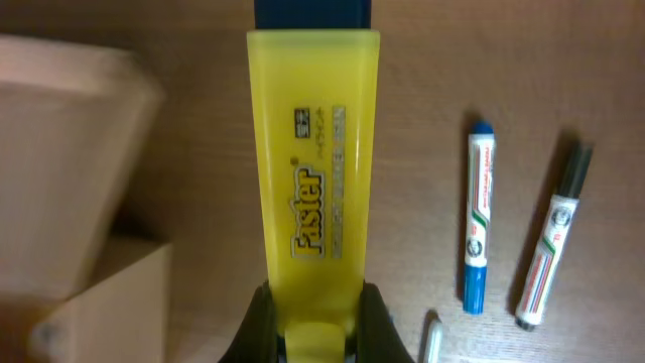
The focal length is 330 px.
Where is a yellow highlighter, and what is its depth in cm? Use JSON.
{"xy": [312, 66], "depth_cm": 6.4}
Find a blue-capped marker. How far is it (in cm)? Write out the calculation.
Pixel: (482, 136)
Edges: (475, 314), (482, 121)
Size in pixels = √((482 − 475)² + (314 − 121)²) = 193 px
Actual size ≈ 14.0 cm
Distance from the camera = focal length × actual size ÷ size in pixels = 330 × 14.0 ÷ 193 = 23.9 cm
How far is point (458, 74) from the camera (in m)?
0.228
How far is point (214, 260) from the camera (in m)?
0.270
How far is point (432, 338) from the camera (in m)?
0.252
